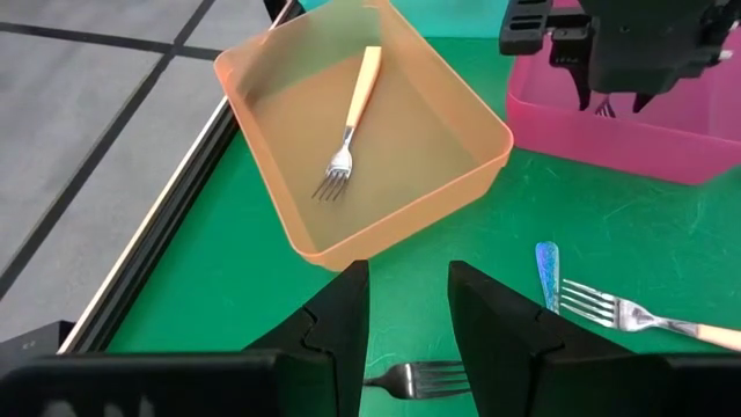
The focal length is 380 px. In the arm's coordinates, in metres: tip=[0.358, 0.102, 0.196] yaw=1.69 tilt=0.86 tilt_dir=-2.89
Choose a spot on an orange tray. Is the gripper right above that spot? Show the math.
Orange tray: at (431, 148)
Spot straight below the gripper: (427, 362)
Offset right in the picture ≈ 0.016 m
Offset up in the picture ≈ 0.195 m
Picture right, in the arm's axes = (cos(yaw), sin(yaw)) = (cos(1.69), sin(1.69)) = (-0.119, 0.993)
Picture up, in the arm's axes = (-sin(yaw), cos(yaw)) = (-0.993, -0.119)
Move = offset right × picture right + offset up × picture up = 0.016 × (-0.119, 0.993) + 0.195 × (-0.993, -0.119) = (-0.196, -0.007) m
Target = tip + move = (0.358, 0.102) + (-0.196, -0.007) = (0.162, 0.095) m
Distance to move = √((-0.196)² + (-0.007)²) = 0.196 m
Lined up (within 0.02 m)? 0.196 ≥ 0.02, so no
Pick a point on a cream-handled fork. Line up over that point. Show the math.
Cream-handled fork: at (338, 172)
Spot straight below the gripper: (427, 362)
Offset right in the picture ≈ -0.075 m
Offset up in the picture ≈ 0.175 m
Picture right, in the arm's axes = (cos(yaw), sin(yaw)) = (cos(1.69), sin(1.69)) = (-0.119, 0.993)
Picture up, in the arm's axes = (-sin(yaw), cos(yaw)) = (-0.993, -0.119)
Move = offset right × picture right + offset up × picture up = -0.075 × (-0.119, 0.993) + 0.175 × (-0.993, -0.119) = (-0.165, -0.095) m
Target = tip + move = (0.358, 0.102) + (-0.165, -0.095) = (0.193, 0.007) m
Distance to move = √((-0.165)² + (-0.095)²) = 0.190 m
Lined up before the move (within 0.02 m)? 0.190 ≥ 0.02, so no
